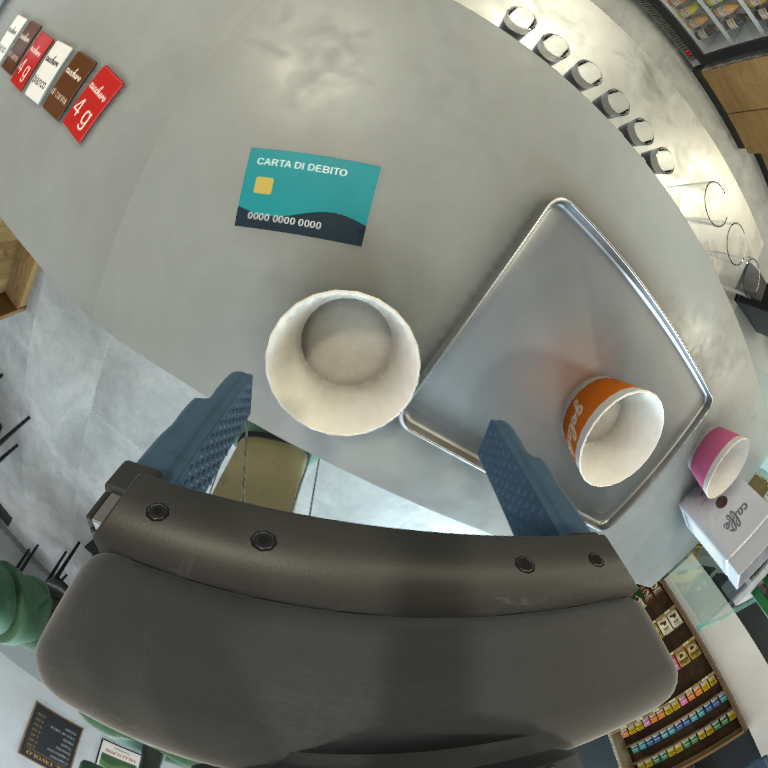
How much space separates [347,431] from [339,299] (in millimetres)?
84

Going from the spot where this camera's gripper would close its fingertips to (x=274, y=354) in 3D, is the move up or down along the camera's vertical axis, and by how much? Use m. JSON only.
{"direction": "up", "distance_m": 0.031}

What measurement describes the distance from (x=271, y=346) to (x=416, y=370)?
3.17 inches

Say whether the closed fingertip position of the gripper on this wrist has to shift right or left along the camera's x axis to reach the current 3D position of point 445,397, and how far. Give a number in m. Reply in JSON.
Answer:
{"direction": "right", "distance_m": 0.050}

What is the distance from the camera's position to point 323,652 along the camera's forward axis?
1.45 inches

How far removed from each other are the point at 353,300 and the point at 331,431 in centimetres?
8.4

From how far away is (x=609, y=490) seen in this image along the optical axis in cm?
30.6

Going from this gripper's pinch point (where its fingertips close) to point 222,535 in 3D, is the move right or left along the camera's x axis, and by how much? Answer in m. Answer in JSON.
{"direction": "left", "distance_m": 0.022}

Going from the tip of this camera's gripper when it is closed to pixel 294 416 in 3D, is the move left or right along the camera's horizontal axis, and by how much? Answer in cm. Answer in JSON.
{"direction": "left", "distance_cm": 4.7}

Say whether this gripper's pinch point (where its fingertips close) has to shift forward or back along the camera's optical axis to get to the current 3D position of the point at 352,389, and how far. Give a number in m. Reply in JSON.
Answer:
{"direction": "forward", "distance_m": 0.088}

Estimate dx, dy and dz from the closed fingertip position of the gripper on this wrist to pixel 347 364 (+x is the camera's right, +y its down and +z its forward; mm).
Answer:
(-20, -28, 85)

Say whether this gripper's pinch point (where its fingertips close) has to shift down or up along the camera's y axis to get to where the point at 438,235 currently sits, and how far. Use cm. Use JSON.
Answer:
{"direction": "up", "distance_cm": 11.0}

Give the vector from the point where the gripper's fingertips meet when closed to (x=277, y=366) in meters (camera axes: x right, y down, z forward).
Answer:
(-0.057, -0.025, 0.045)

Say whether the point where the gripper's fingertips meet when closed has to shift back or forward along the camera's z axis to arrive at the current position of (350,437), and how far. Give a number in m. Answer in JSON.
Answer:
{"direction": "forward", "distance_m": 0.112}

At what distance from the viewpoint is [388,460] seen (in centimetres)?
27.5

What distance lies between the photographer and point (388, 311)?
185mm

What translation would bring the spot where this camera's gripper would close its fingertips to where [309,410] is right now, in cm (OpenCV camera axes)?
(-4.0, 0.2, 5.8)

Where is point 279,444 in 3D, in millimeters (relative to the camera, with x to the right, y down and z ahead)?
(-392, 227, 1254)

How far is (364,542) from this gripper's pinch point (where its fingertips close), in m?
0.094

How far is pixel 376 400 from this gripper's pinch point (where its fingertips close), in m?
0.070
